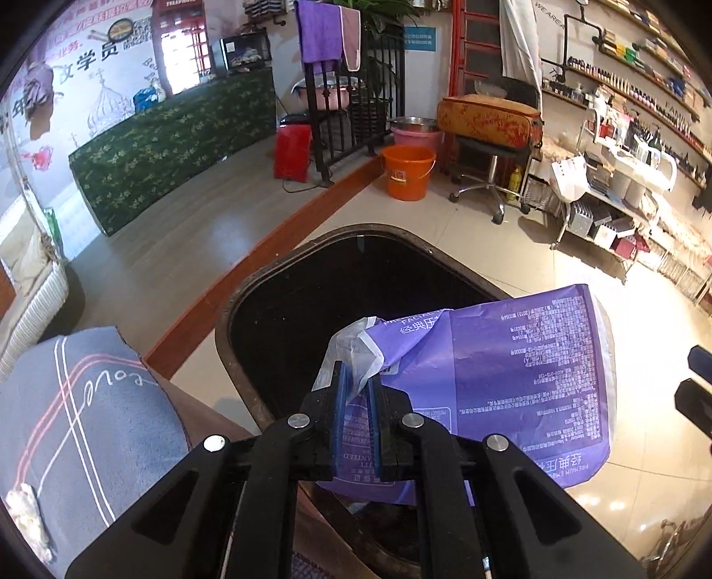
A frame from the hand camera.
Operator: What's the range from the camera to the spot at pixel 200,262? A rough figure will do.
Robot: The spot at pixel 200,262 has a depth from the camera of 0.99 meters.
Operator: Which of the two, the spot at pixel 450,167 or the spot at pixel 556,361, is further from the camera?
Robot: Ranking the spot at pixel 450,167 and the spot at pixel 556,361 by depth, the farther comes out as the spot at pixel 450,167.
Operator: How much deeper does the spot at pixel 208,173 sit in the image than the spot at pixel 579,290? A rough figure will do.
Robot: The range offset of the spot at pixel 208,173 beyond the spot at pixel 579,290 is 1.58 meters.
